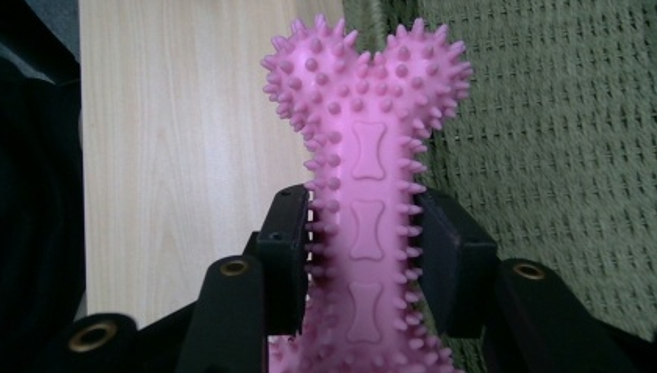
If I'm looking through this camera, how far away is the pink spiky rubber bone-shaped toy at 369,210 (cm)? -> Around 7.6 cm.
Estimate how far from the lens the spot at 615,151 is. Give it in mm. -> Close to 253 mm.
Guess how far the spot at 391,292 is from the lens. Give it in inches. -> It's roughly 2.9 in from the lens.
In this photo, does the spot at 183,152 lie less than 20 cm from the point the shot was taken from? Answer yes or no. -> No.
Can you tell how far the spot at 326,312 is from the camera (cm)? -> About 7.4 cm from the camera.
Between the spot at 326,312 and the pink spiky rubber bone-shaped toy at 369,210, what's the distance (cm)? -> Just about 2.4 cm.
